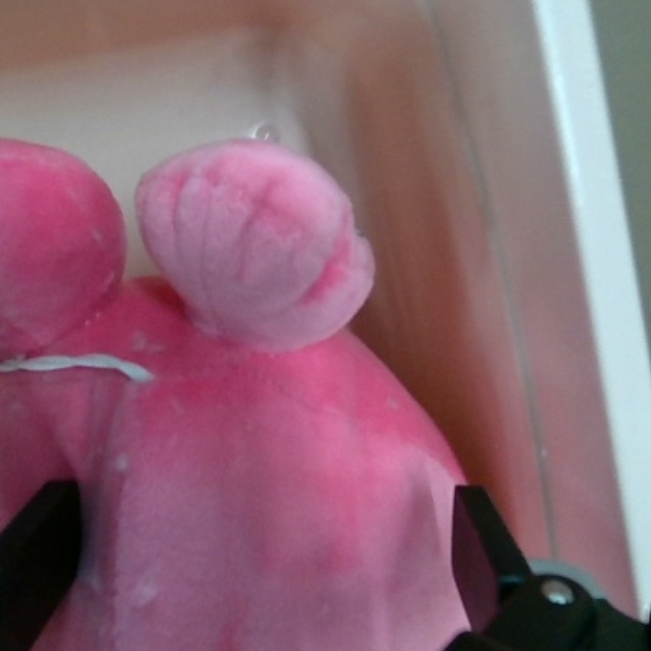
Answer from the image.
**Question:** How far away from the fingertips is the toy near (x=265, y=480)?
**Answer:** Approximately 1.7cm.

